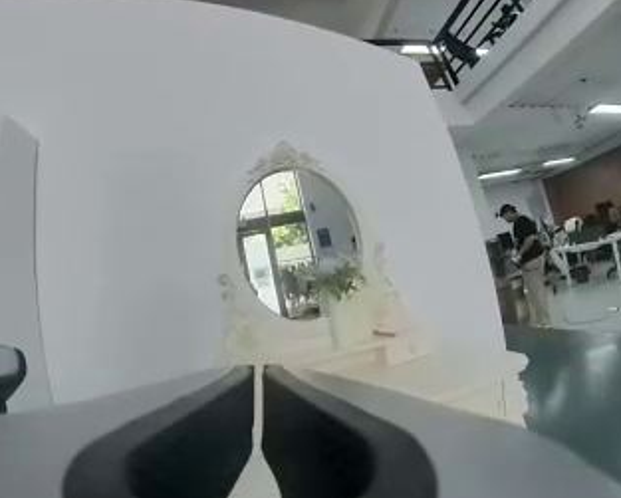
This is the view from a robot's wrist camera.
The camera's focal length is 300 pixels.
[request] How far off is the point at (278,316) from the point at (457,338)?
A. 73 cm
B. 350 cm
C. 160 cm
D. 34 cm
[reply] A. 73 cm
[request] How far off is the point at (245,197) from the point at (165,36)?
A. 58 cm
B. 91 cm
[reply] B. 91 cm
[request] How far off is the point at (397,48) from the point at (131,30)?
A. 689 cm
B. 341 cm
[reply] B. 341 cm
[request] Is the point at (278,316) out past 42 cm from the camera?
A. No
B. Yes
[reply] B. Yes
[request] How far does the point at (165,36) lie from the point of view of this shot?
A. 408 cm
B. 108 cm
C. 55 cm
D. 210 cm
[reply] B. 108 cm
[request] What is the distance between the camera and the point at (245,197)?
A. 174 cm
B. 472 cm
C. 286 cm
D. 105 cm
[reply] D. 105 cm
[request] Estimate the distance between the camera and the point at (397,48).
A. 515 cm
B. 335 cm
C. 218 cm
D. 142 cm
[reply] B. 335 cm
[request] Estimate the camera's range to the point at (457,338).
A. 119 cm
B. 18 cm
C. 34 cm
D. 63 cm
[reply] A. 119 cm
